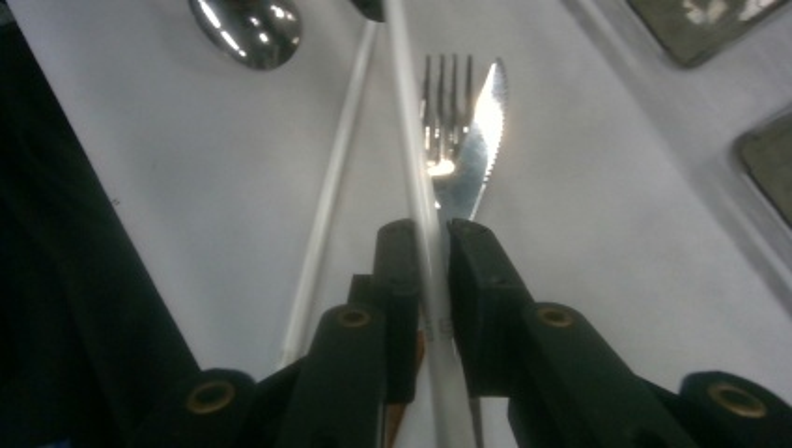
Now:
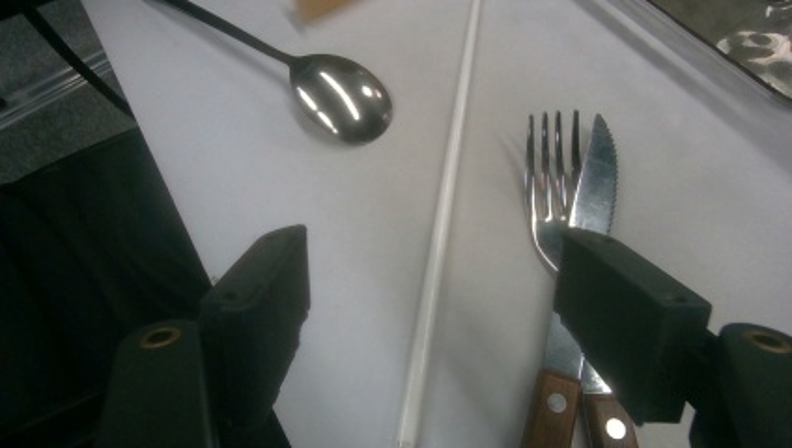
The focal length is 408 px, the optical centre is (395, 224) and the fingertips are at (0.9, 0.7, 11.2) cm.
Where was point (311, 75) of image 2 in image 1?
out of view
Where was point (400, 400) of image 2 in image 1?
[287, 316]
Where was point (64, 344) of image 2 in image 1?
out of view
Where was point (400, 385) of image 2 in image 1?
[288, 302]
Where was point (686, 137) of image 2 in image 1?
[578, 87]
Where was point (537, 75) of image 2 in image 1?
[447, 8]
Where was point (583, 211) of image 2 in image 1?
[468, 157]
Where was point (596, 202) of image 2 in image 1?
[481, 149]
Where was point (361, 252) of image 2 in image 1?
[258, 183]
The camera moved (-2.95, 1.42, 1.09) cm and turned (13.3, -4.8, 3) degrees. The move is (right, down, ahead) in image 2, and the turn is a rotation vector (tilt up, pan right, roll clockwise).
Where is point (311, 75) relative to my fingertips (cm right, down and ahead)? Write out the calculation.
Match in image 1: out of view, so can't triangulate
Estimated depth ~ 18.5 cm
Right of the camera = (x - centre x) * depth / focal length = (311 - 395) * 18.5 / 408 = -3.8 cm
Down from the camera = (y - centre y) * depth / focal length = (75 - 224) * 18.5 / 408 = -6.8 cm
From the fingertips = (right, down, depth) - fingertips = (-3.8, -6.8, 18.5) - (0.9, 0.7, 11.2) = (-4.7, -7.5, 7.3) cm
Between the fingers? no
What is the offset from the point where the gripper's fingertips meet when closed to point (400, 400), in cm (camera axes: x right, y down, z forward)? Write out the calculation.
Match in image 1: (287, 316)
Lens distortion: small
With the camera's turn undone = (287, 316) rotated by (-13.3, 4.8, -3) degrees = (323, 425)
Parallax in x = 323 - 400 = -77 px
Pixels from centre = 323 - 395 = -72 px
Depth = (focal length * move right - pixels from centre * move ahead) / parallax = (408 * (-2.95) - (-72) * 1.09) / (-77) = (-1203.6 - (-78.48)) / (-77) = -1125.12 / (-77) = 14.6 cm
Right of the camera = (x - centre x) * depth / focal length = (400 - 395) * 14.6 / 408 = 0.2 cm
Down from the camera = (y - centre y) * depth / focal length = (400 - 224) * 14.6 / 408 = 6.3 cm
From the fingertips = (right, down, depth) - fingertips = (0.2, 6.3, 14.6) - (0.9, 0.7, 11.2) = (-0.7, 5.6, 3.4) cm
Between the fingers? no
